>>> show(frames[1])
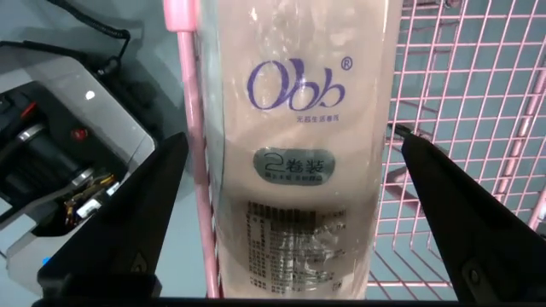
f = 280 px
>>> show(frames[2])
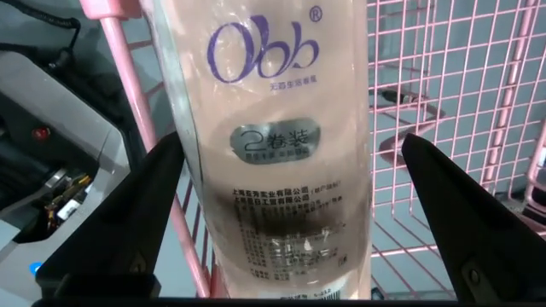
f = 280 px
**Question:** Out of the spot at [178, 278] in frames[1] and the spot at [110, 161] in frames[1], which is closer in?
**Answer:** spot at [110, 161] in frames[1]

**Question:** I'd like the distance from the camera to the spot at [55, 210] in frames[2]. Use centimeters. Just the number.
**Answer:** 75.2

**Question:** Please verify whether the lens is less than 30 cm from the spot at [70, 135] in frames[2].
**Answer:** No

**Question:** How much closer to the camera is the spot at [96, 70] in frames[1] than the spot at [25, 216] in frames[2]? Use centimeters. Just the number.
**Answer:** 17.7

